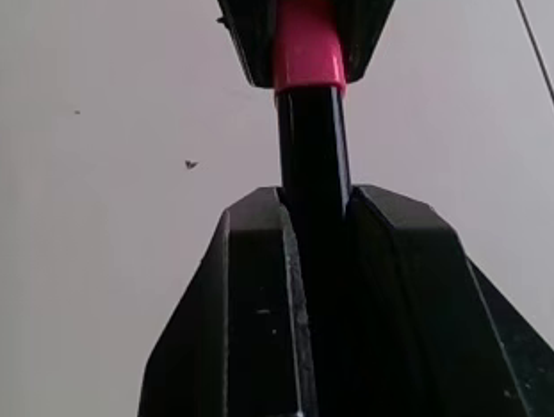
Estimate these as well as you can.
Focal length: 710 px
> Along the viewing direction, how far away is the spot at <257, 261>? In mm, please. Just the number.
73
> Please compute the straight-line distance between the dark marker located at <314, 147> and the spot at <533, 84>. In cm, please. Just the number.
17.3
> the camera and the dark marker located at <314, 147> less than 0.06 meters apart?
No.
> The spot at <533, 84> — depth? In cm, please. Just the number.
24.3
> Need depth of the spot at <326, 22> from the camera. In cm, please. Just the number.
9.6
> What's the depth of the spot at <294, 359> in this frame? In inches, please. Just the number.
2.5
